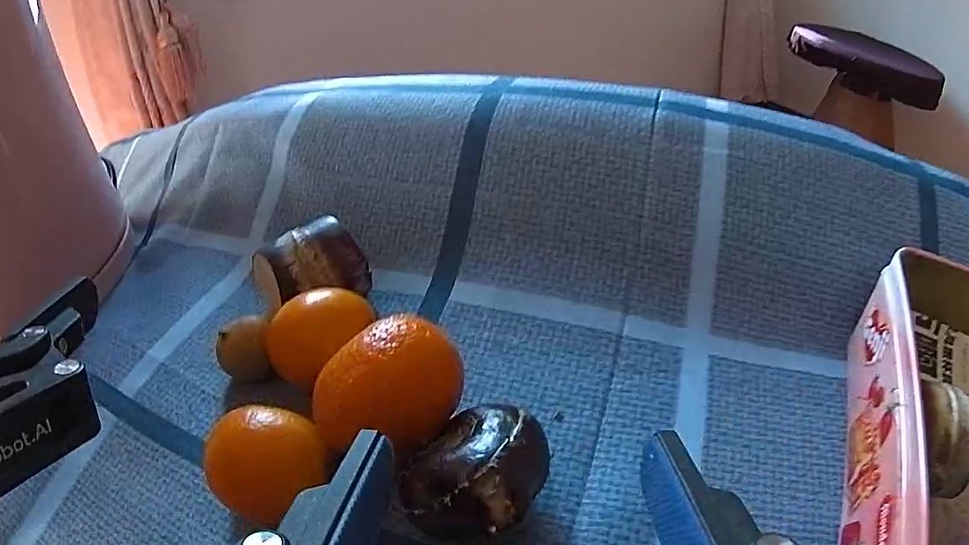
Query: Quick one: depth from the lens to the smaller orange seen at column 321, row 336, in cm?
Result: Roughly 16.8 cm.
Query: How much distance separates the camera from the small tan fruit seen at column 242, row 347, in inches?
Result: About 7.0 in.
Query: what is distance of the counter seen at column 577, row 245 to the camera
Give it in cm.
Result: 21.4 cm or so.
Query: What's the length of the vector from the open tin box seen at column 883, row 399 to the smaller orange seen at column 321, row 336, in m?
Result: Roughly 0.182 m in a straight line.
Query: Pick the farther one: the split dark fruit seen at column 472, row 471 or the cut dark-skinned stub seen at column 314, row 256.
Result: It would be the cut dark-skinned stub.
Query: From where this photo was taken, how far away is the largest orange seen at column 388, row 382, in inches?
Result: The depth is 5.5 in.
